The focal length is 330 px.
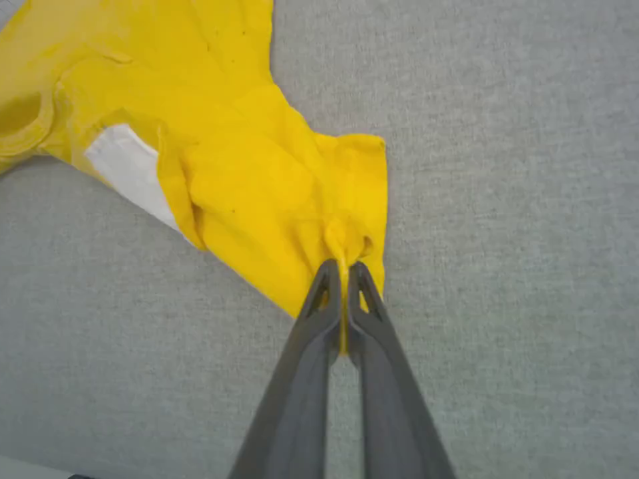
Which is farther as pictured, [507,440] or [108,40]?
[108,40]

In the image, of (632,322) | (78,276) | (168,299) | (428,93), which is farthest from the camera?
(78,276)

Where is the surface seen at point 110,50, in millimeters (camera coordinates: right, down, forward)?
(-120, -109, 190)

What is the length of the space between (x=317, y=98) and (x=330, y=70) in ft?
0.052

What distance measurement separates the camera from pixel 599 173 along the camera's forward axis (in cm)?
11.2

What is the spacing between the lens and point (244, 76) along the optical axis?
0.166 m

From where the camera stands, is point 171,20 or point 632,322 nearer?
point 632,322

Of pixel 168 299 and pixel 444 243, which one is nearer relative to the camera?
pixel 444 243

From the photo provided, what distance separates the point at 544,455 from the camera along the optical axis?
0.334 ft

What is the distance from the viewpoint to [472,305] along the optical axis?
4.60 inches

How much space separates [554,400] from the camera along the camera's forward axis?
103 mm

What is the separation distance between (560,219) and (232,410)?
0.494 ft

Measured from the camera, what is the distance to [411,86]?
0.142m

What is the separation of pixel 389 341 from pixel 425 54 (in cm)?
13.1

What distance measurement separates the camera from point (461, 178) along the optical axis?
126 millimetres

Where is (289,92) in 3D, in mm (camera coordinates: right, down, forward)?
(-14, -73, 164)

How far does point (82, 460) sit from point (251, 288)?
142mm

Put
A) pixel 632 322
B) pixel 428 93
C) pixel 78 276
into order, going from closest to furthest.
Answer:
pixel 632 322, pixel 428 93, pixel 78 276

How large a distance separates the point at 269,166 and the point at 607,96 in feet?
0.430

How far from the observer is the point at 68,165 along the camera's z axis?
211mm

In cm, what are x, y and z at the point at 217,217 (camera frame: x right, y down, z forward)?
(-4.1, -0.9, 13.6)

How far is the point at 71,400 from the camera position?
178mm

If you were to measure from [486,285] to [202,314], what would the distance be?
12.2 centimetres
